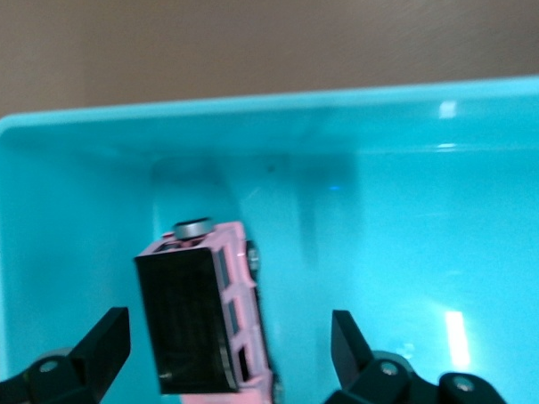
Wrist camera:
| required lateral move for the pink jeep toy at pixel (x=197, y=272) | left |
